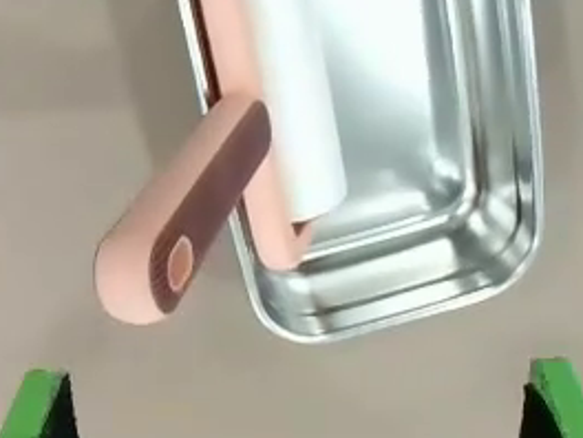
Estimate depth: the point at 56,301. (Unit: centimeters)
roughly 36.0 cm
how far between the point at 352,131 and the point at 261,118
(Unit: centimeters)
roughly 9.3 cm
Give me the depth of the point at 420,248. (Unit: centimeters)
roughly 36.2 cm
depth from camera for the point at 261,118
(Unit: centimeters)
roughly 27.0 cm
From the viewpoint of this shot, is the point at 51,164 under 15 cm away?
no
How far back from the lens is the point at 255,273 (centimeters)?
roughly 31.5 cm
What's the distance from my viewpoint to the point at 509,94 (centimeters)?
roughly 31.9 cm
does the camera sit more than 20 cm from the point at 352,131
yes
